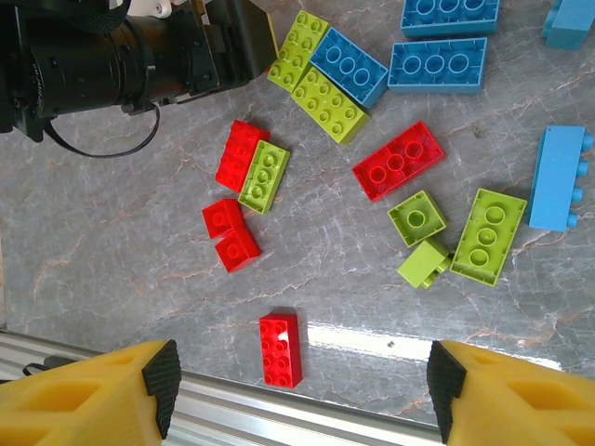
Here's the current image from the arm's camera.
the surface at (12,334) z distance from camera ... 619 millimeters
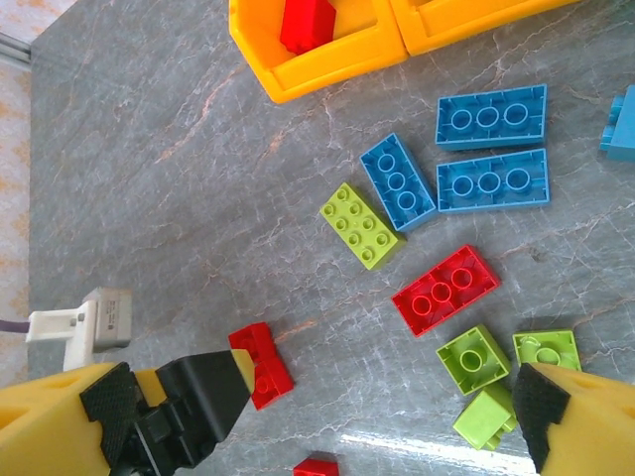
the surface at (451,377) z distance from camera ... 242 millimeters
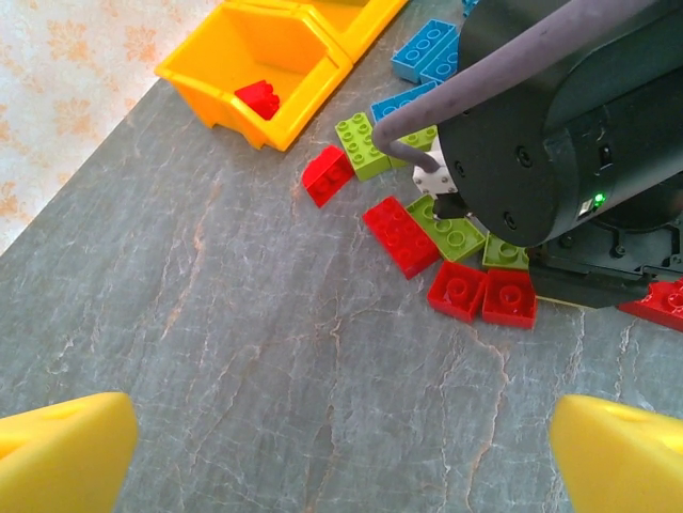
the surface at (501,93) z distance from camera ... 107 millimeters
